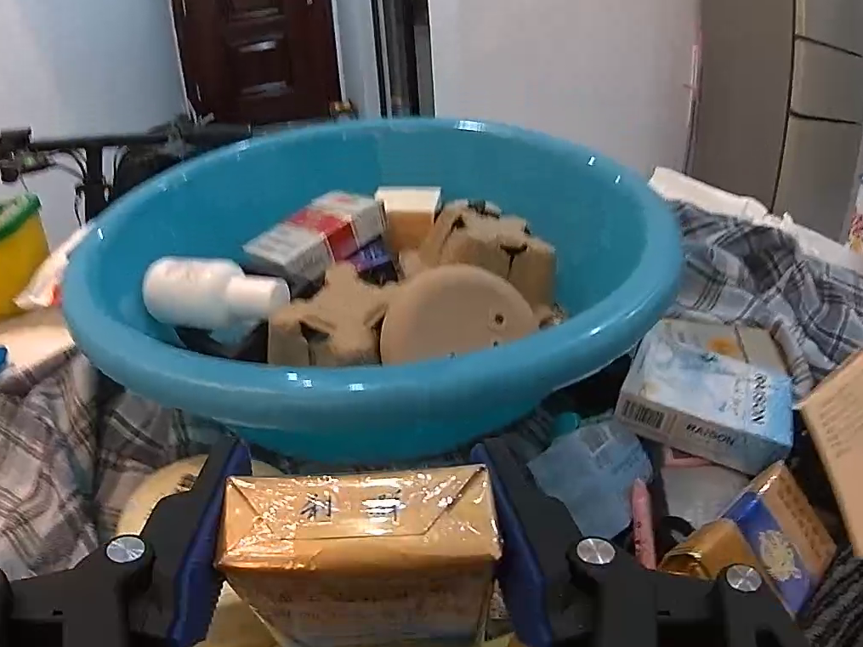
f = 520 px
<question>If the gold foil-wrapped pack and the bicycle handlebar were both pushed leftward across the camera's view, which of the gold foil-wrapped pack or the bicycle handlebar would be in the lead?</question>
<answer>The bicycle handlebar.</answer>
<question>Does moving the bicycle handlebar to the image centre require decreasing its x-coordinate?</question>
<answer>No.</answer>
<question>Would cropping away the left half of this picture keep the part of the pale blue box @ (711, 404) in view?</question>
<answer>Yes.</answer>
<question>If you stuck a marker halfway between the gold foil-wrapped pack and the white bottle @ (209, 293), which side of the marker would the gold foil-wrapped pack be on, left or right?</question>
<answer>Right.</answer>
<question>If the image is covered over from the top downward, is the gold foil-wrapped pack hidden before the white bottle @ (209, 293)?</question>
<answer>No.</answer>
